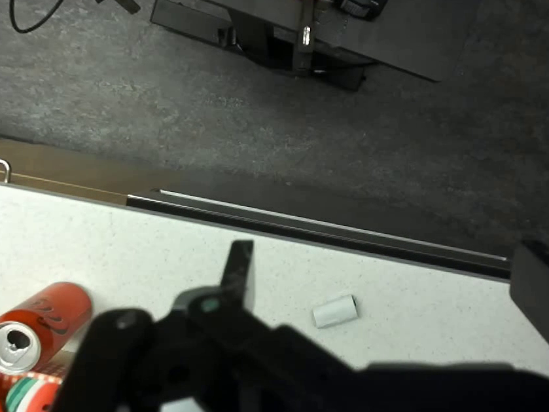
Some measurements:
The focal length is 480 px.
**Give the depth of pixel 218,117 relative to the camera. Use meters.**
Around 1.526 m.

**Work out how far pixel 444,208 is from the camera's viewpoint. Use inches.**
Around 60.2 in.

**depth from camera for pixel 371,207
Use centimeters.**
Around 149.1 cm.

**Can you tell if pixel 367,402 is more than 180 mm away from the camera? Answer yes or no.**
No.

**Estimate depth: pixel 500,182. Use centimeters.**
Around 151.3 cm.

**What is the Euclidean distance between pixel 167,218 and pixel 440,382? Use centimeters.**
Around 53.1 cm.

